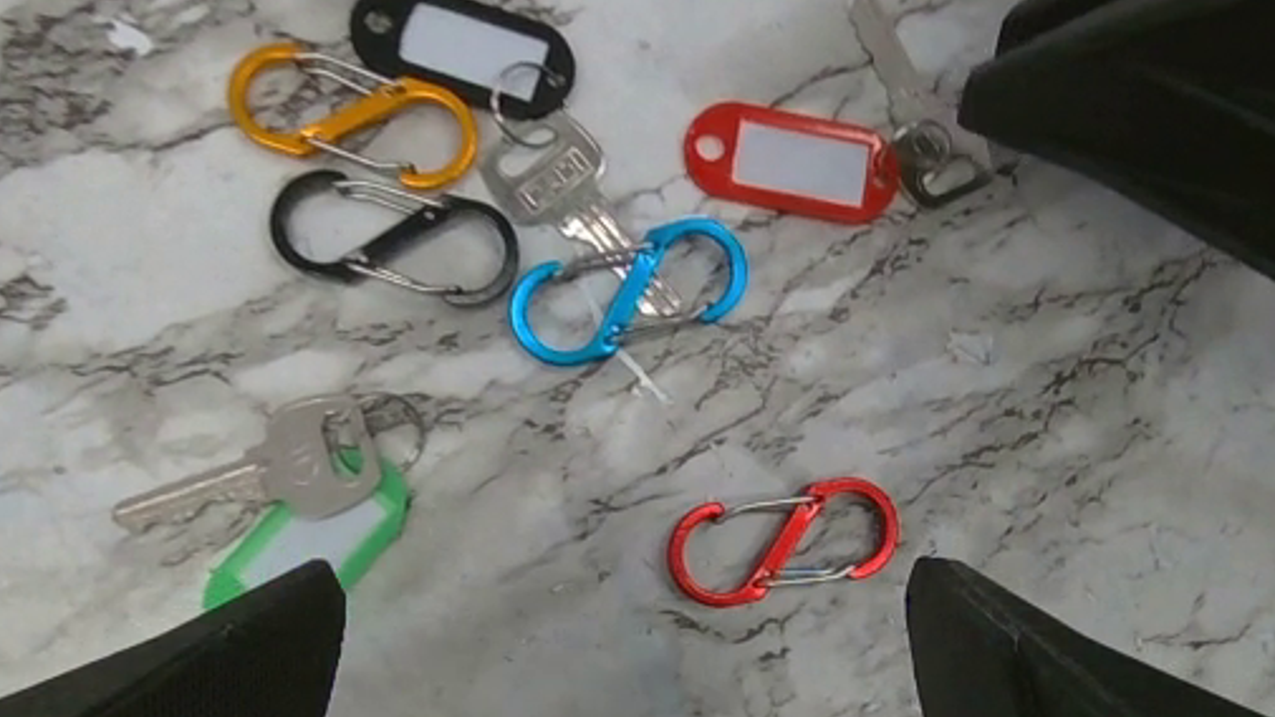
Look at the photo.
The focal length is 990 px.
Measured across, the red-tagged key at (751, 155) comes to 2.2 cm.
In the real world, the longest dimension of the red-tagged key at (751, 155) is about 4.9 cm.
In the real scene, the red carabiner at (773, 571) and the blue carabiner at (622, 314) are separated by 6.3 cm, point to point.
